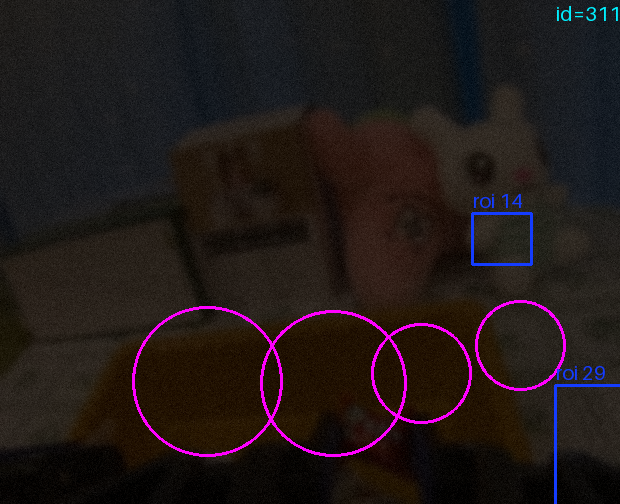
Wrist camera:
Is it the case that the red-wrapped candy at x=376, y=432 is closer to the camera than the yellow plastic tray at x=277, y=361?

yes

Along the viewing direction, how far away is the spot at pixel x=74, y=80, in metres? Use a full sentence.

The spot at pixel x=74, y=80 lies at roughly 0.832 m from the camera.

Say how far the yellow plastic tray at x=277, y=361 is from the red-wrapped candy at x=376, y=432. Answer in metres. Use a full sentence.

The actual distance between the yellow plastic tray at x=277, y=361 and the red-wrapped candy at x=376, y=432 is close to 0.191 m.

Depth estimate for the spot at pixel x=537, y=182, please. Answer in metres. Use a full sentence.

The spot at pixel x=537, y=182 lies at roughly 0.379 m from the camera.

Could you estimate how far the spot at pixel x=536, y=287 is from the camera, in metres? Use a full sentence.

The camera sees the spot at pixel x=536, y=287 at a depth of 0.400 m.

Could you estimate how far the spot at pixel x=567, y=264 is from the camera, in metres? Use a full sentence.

The picture puts the spot at pixel x=567, y=264 at a depth of 0.396 m.

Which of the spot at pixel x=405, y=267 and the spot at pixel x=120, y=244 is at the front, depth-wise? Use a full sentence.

Out of the spot at pixel x=405, y=267 and the spot at pixel x=120, y=244, closest to the camera is the spot at pixel x=405, y=267.

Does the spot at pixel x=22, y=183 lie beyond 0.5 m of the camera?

yes

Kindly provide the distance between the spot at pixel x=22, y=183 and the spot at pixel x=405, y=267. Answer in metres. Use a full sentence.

The distance separating the spot at pixel x=22, y=183 and the spot at pixel x=405, y=267 is roughly 1.108 m.

